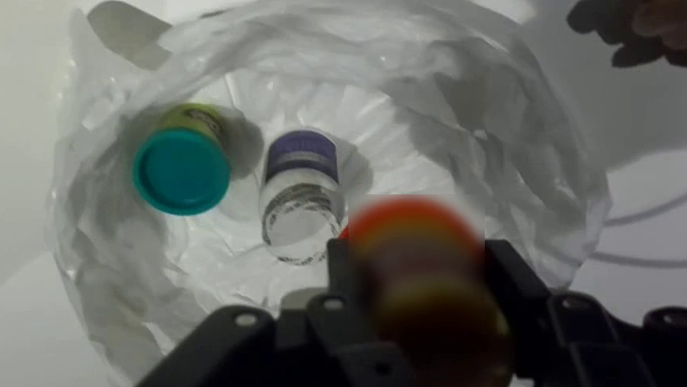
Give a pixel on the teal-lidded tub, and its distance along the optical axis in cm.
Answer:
(183, 169), 30.3 cm

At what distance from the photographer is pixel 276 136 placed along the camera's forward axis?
34.8 centimetres

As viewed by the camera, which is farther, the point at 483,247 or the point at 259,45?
the point at 259,45

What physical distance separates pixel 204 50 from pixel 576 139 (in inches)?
7.65

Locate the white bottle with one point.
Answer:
[301, 194]

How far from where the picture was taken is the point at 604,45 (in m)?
0.34

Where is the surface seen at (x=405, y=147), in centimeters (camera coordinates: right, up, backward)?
(3.8, 2.8, -36.1)

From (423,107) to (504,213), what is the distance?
0.289 ft

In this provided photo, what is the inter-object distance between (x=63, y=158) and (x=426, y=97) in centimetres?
19.4

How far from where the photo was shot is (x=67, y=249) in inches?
10.91

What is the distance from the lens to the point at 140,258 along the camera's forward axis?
362 mm

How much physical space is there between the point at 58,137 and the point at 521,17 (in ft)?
0.91

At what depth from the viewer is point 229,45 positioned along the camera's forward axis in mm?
266

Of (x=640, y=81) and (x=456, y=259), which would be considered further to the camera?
(x=640, y=81)

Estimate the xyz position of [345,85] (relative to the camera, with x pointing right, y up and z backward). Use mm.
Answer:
(1, 62, -338)

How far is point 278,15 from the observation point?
0.875 ft

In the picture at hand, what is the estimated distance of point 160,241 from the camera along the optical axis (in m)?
0.38

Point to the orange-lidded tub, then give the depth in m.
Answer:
[427,305], 0.134 m

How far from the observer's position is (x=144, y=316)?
346 millimetres
